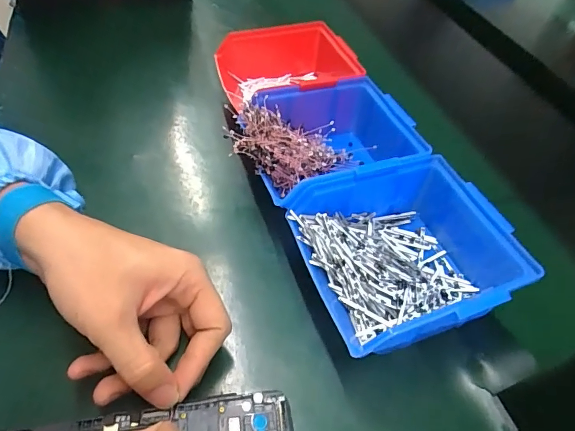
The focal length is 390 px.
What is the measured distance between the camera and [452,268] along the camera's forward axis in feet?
1.053

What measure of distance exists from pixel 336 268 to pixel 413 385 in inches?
3.72

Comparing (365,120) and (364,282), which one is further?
(365,120)

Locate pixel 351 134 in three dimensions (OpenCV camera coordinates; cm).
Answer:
(6.9, -8.7, 41.8)

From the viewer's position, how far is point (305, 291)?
0.994 ft

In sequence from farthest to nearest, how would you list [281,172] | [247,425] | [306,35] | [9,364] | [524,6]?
[524,6] > [306,35] > [281,172] > [9,364] > [247,425]

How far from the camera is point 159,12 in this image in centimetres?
60.1

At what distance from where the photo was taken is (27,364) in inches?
10.00

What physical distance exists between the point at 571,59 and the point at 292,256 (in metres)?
1.030

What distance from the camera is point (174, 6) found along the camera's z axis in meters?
0.605

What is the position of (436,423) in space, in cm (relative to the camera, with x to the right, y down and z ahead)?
(9.7, 13.6, 25.5)

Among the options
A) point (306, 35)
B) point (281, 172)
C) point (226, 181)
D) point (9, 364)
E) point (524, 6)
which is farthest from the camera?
point (524, 6)

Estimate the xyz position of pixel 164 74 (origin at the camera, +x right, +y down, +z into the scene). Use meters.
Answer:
(-0.180, -0.207, 0.564)

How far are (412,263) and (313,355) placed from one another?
4.36 inches

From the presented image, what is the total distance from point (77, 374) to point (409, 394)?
0.210 m

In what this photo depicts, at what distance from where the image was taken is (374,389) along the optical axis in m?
0.263

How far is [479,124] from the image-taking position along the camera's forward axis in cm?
85.7

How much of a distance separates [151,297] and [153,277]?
0.011 metres

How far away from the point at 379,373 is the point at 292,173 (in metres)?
0.168

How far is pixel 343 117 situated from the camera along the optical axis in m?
0.408

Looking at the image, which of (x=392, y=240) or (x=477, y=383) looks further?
(x=392, y=240)

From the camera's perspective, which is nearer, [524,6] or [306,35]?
[306,35]

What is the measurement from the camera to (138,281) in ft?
0.712
